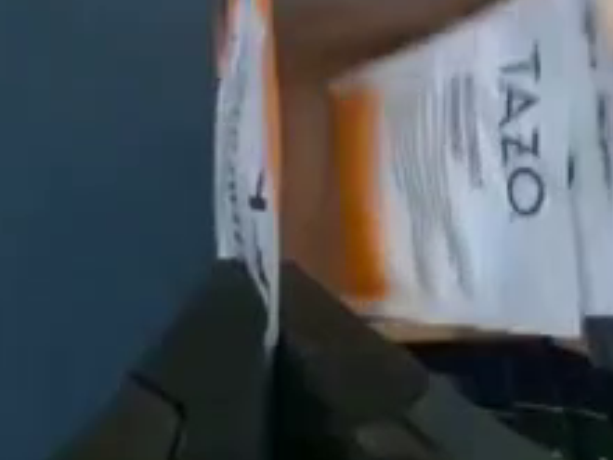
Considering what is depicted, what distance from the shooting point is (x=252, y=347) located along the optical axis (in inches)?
3.40

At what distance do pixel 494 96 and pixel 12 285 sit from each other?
154 mm

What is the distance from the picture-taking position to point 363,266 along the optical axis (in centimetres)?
23.8

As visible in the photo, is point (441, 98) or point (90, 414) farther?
point (90, 414)

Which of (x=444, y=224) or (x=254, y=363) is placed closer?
(x=254, y=363)

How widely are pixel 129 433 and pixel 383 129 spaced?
0.574 ft

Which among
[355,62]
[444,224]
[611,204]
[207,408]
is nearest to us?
[207,408]

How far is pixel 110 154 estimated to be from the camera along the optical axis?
271 millimetres

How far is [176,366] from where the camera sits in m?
0.080

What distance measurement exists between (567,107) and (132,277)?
136 millimetres

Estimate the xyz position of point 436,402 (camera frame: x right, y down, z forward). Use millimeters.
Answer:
(10, 14, 75)

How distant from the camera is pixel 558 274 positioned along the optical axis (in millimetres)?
191

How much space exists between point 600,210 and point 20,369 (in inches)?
6.81

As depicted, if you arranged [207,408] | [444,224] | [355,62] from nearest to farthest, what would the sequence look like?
[207,408] → [444,224] → [355,62]

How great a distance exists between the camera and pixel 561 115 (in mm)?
191

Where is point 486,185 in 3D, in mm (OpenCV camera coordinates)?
(38, -10, 207)

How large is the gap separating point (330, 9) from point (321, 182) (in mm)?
49

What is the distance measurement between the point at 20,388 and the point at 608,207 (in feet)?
0.578

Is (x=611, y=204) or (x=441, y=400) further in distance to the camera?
(x=611, y=204)

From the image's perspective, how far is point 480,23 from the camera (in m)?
0.209

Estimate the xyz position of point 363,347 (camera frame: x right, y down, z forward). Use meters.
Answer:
(0.005, 0.011, 0.086)

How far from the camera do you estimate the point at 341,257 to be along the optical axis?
245mm

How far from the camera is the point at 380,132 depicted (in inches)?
9.29
